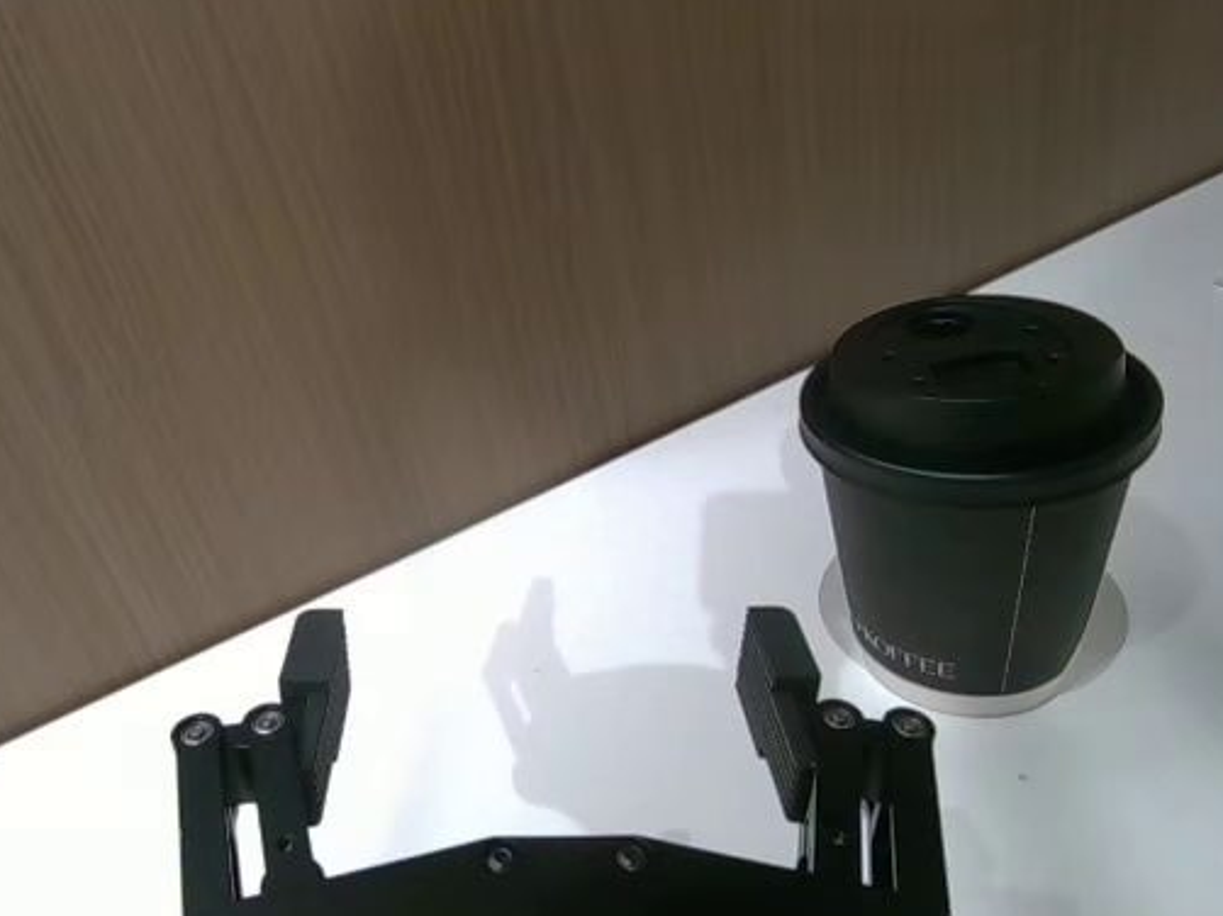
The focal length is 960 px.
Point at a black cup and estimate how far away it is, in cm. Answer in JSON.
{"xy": [980, 427], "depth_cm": 22.6}
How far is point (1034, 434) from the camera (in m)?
0.22
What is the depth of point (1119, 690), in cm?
26.9
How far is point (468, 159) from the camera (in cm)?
36.4
